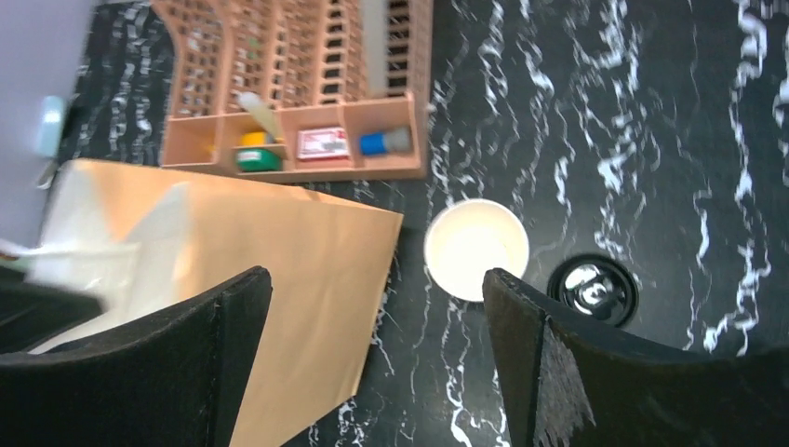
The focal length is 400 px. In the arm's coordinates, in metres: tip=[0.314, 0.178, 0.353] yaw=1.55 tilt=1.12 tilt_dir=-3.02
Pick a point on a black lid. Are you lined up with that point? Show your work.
Black lid: at (590, 283)
Where the gripper would land, going straight down: (470, 305)
Gap right in the image ~ 0.129 m
Gap up in the image ~ 0.020 m
Image right, in the arm's axes = (cos(yaw), sin(yaw)) = (cos(1.55), sin(1.55)) = (0.021, 1.000)
Image up, in the arm's axes = (-sin(yaw), cos(yaw)) = (-1.000, 0.021)
Move = gap right * image right + gap up * image up = 0.129 * (0.021, 1.000) + 0.020 * (-1.000, 0.021) = (-0.017, 0.129) m
New position = tip + move = (0.314, 0.178) + (-0.017, 0.129) = (0.297, 0.307) m
Distance to move = sqrt((-0.017)**2 + 0.129**2) = 0.130 m
Lined up (within 0.02 m)? 0.130 >= 0.02, so no
